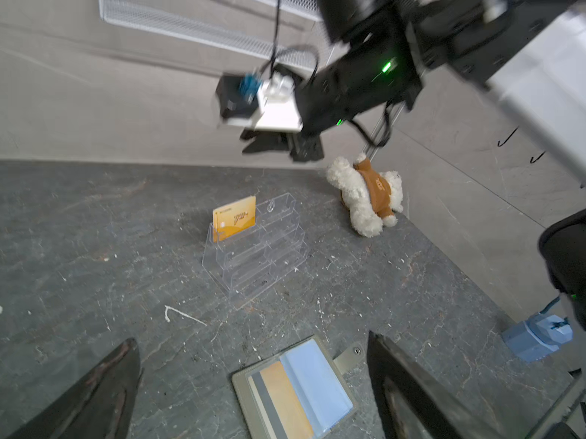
the gold card at (x=233, y=217) width, estimated: 50 mm.
the gold card at (x=233, y=217) camera depth: 423 mm.
